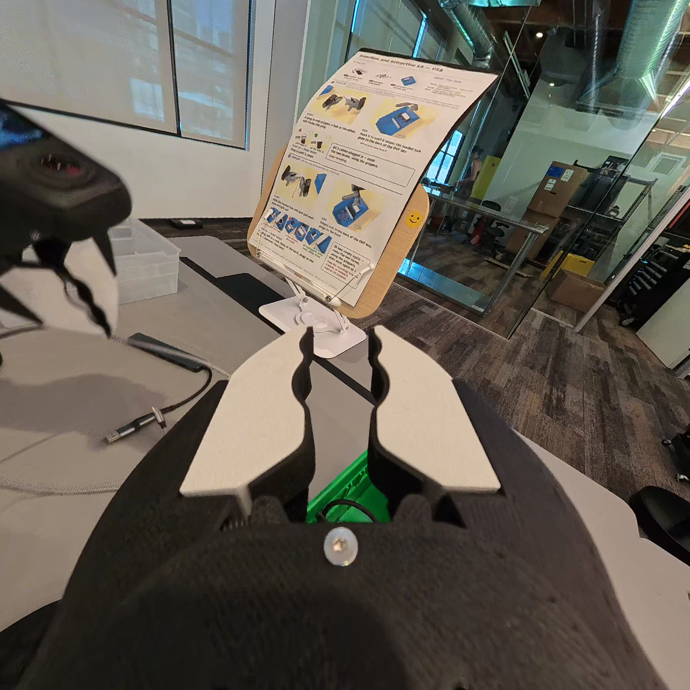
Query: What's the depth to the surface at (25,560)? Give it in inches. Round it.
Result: 10 in
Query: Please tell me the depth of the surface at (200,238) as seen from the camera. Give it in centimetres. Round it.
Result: 92 cm
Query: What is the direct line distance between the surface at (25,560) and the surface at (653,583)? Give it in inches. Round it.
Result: 29 in
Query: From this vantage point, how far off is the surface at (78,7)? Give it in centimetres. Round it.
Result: 189 cm
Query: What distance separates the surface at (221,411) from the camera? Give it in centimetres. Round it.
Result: 8 cm
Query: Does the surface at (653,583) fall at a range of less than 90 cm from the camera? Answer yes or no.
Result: yes
